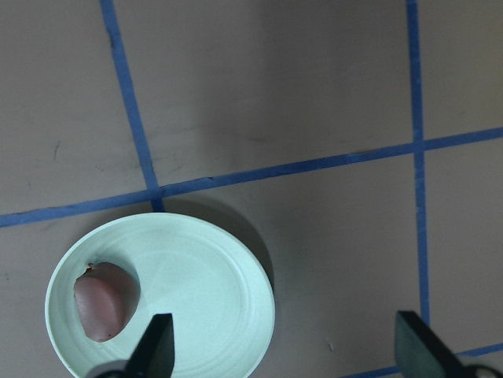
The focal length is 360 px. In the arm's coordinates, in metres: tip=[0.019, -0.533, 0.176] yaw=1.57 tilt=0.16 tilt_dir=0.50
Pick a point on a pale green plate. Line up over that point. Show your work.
Pale green plate: pixel (198, 275)
Where the gripper would land: (252, 206)
Error right in the image ≈ -0.052 m
Error up in the image ≈ -0.063 m
Image right, in the arm's axes = (cos(yaw), sin(yaw)) = (cos(1.57), sin(1.57)) = (0.001, 1.000)
Image up, in the arm's axes = (-sin(yaw), cos(yaw)) = (-1.000, 0.001)
Move = error right · image right + error up · image up = -0.052 · (0.001, 1.000) + (-0.063) · (-1.000, 0.001) = (0.063, -0.052) m
Goal = tip + move = (0.019, -0.533) + (0.063, -0.052) = (0.082, -0.585) m
Distance to move = √(0.063² + (-0.052)²) = 0.082 m
Lined up before the move (within 0.02 m)? 0.082 ≥ 0.02, so no
